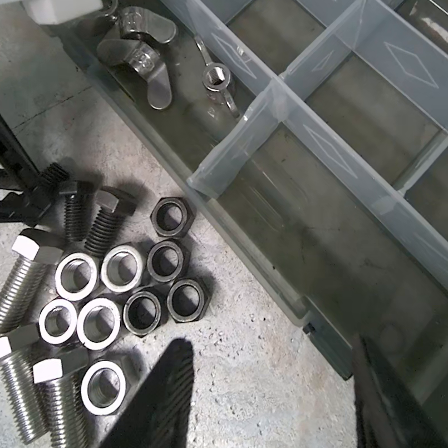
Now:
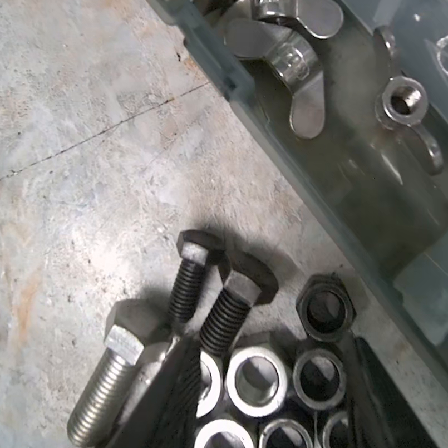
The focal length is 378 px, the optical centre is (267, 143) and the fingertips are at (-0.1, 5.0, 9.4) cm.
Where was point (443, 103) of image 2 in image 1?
[241, 75]
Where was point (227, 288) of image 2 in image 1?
[101, 208]
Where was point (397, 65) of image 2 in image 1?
[209, 56]
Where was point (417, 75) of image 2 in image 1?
[222, 60]
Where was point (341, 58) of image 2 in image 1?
[185, 58]
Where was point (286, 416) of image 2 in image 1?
[142, 290]
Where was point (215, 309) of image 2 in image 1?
[94, 224]
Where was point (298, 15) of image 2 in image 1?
[147, 31]
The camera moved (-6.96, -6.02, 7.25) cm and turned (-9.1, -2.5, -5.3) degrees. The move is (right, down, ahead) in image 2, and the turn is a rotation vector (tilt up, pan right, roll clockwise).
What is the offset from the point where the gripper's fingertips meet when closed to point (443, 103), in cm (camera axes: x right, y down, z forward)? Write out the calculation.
Match in image 1: (241, 75)
Lens distortion: small
Corrected for the turn = (241, 75) rotated by (9.1, 2.5, 5.3) degrees = (266, 9)
Shift in x = 266 - 443 = -177 px
Pixels from centre = 266 - 267 = -1 px
Depth = (focal length * move right - pixels from centre * move ahead) / shift = (378 * (-6.96) - (-1) * 7.25) / (-177) = (-2630.88 - (-7.25)) / (-177) = -2623.63 / (-177) = 14.8 cm
Right of the camera ≈ 6.9 cm
Down from the camera ≈ -1.4 cm
Offset = (right, down, depth) - fingertips = (6.9, -1.4, 14.8) - (-0.1, 5.0, 9.4) = (7.0, -6.4, 5.4) cm
Between the fingers? no
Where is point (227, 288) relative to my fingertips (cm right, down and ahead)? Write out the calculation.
Match in image 1: (101, 208)
Lens distortion: small
Corrected for the turn = (101, 208) rotated by (9.1, 2.5, 5.3) degrees = (120, 132)
Shift in y = 132 - 288 = -156 px
Pixels from centre = 132 - 143 = -11 px
Depth = (focal length * move down - pixels from centre * move ahead) / shift = (378 * (-6.02) - (-11) * 7.25) / (-156) = (-2275.56 - (-79.75)) / (-156) = -2195.81 / (-156) = 14.1 cm
Right of the camera ≈ -1.5 cm
Down from the camera ≈ 5.1 cm
Offset = (right, down, depth) - fingertips = (-1.5, 5.1, 14.1) - (-0.1, 5.0, 9.4) = (-1.4, 0.1, 4.7) cm
Between the fingers? no
